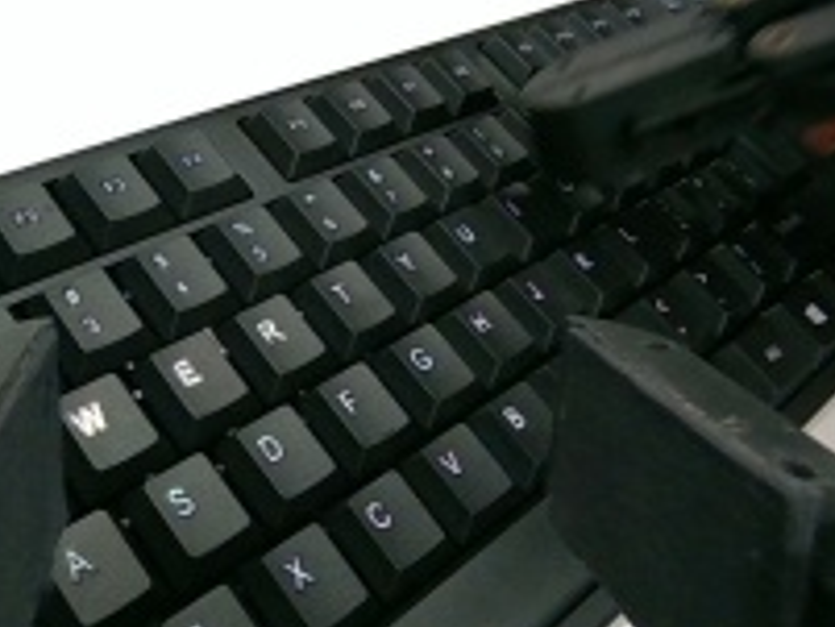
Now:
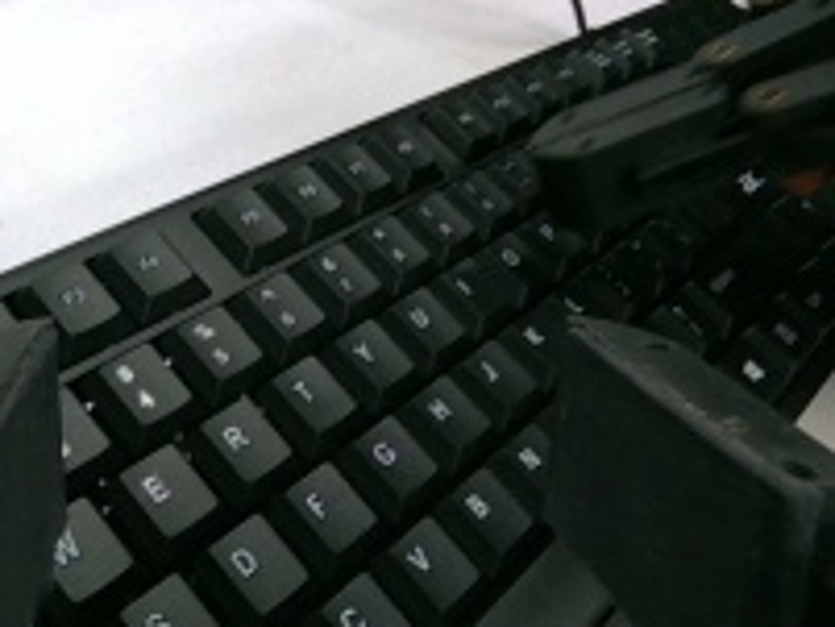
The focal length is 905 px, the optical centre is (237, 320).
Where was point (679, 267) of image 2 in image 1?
[742, 207]
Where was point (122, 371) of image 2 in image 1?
[159, 259]
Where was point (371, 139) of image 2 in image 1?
[427, 61]
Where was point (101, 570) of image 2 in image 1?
[126, 443]
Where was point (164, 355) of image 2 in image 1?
[202, 250]
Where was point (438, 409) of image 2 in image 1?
[479, 321]
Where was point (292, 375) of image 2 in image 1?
[331, 277]
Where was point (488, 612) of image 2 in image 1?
[519, 522]
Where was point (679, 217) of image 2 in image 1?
[745, 158]
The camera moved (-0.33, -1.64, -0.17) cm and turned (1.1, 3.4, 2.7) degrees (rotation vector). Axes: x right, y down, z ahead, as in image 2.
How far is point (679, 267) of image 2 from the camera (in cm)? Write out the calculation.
Match in image 1: (742, 207)
Lens distortion: small
Corrected for the turn = (742, 207) rotated by (-1.1, -3.4, -2.7) degrees = (667, 206)
Parallax in y = 206 - 267 = -61 px
Pixels from centre = 206 - 320 = -114 px
Depth = (focal length * move down - pixels from centre * move ahead) / parallax = (905 * (-1.64) - (-114) * (-0.17)) / (-61) = (-1484.2 - 19.38) / (-61) = -1503.58 / (-61) = 24.6 cm
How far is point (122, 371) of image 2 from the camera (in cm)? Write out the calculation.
Match in image 1: (159, 259)
Lens distortion: small
Corrected for the turn = (159, 259) rotated by (-1.1, -3.4, -2.7) degrees = (102, 281)
Parallax in y = 281 - 371 = -90 px
Pixels from centre = 281 - 320 = -39 px
Depth = (focal length * move down - pixels from centre * move ahead) / parallax = (905 * (-1.64) - (-39) * (-0.17)) / (-90) = (-1484.2 - 6.63) / (-90) = -1490.83 / (-90) = 16.6 cm
